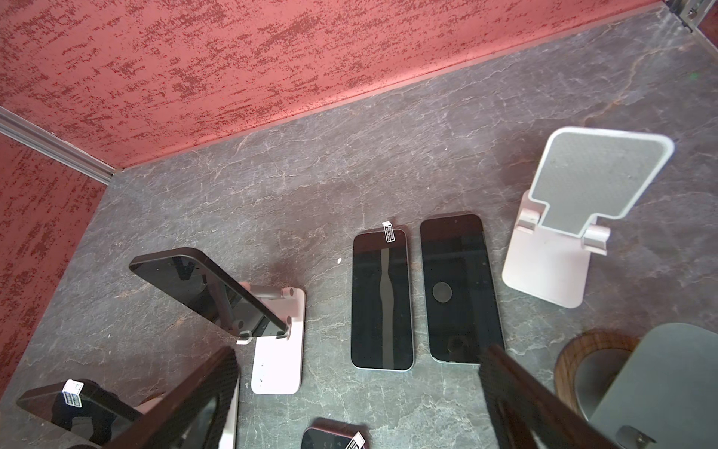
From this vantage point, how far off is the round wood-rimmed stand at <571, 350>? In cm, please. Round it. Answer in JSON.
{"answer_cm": 22}
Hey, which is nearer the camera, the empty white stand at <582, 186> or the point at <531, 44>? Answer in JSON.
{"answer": "empty white stand at <582, 186>"}
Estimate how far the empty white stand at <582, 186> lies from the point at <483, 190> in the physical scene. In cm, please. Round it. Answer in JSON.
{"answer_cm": 11}
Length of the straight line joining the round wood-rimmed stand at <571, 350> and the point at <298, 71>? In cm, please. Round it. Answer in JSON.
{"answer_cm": 51}
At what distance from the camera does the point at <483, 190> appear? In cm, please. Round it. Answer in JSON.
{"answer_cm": 31}
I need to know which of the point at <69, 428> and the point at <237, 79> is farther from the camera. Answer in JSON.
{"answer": "point at <237, 79>"}
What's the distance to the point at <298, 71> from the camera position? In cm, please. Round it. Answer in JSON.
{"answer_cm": 45}
